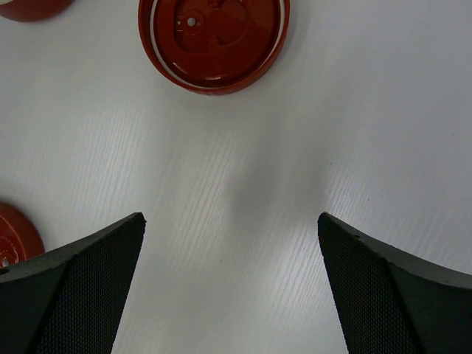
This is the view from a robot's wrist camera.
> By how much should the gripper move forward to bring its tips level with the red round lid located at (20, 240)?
Something like 45 mm.
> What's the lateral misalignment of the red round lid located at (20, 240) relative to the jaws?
Roughly 193 mm left for the red round lid located at (20, 240).
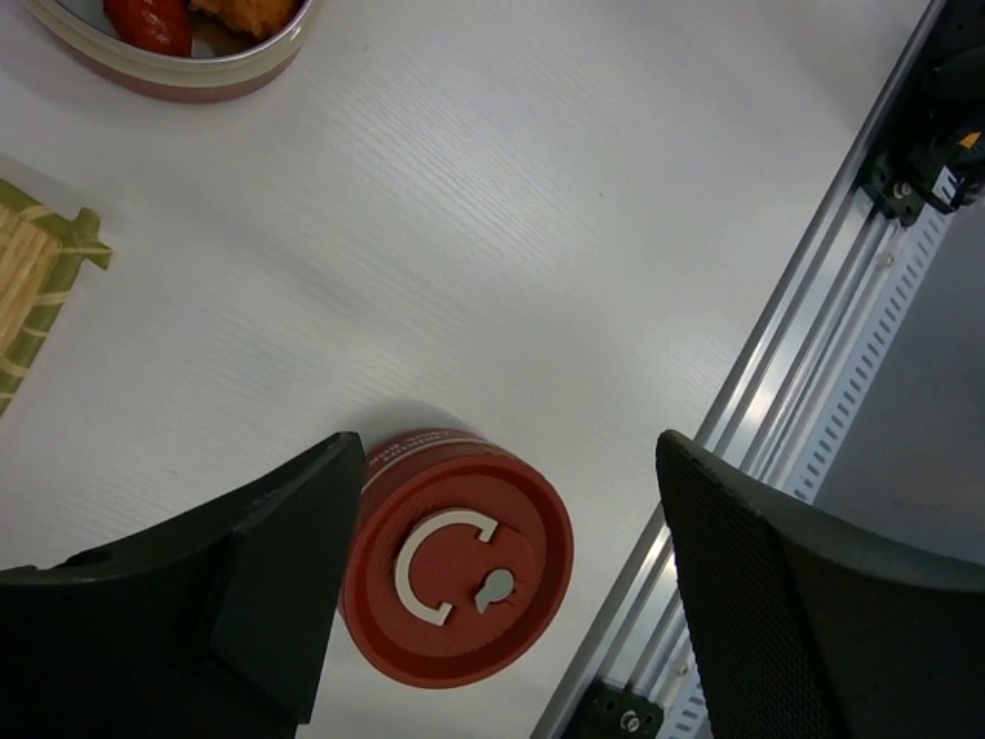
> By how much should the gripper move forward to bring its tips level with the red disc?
Something like 35 mm.
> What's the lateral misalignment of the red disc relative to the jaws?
Roughly 18 mm left for the red disc.
